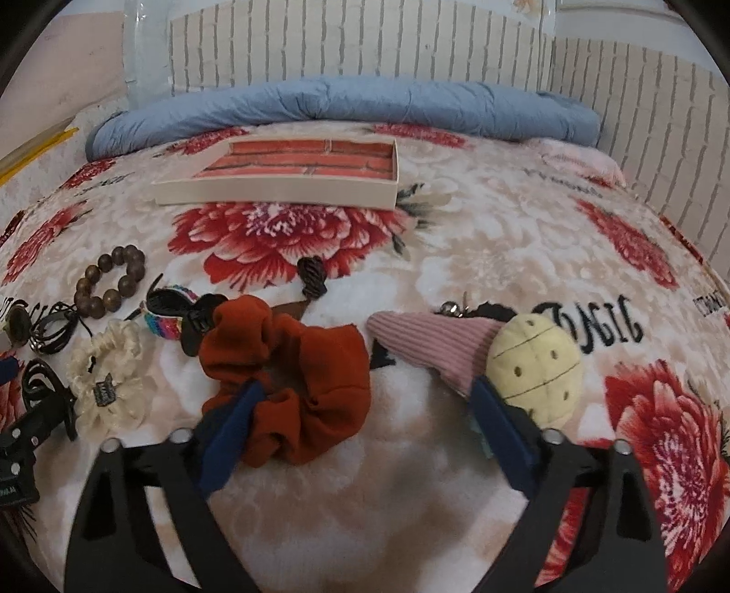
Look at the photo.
The picture puts the spot at x=386, y=296 at a depth of 203 millimetres.
Comparing the spot at x=235, y=139 and the spot at x=277, y=457, the smaller distance from the camera belongs to the spot at x=277, y=457.
The spot at x=226, y=232 appears at a camera distance of 253 millimetres.
Depth comparison of the spot at x=457, y=114 and the spot at x=141, y=258: the farther is the spot at x=457, y=114.
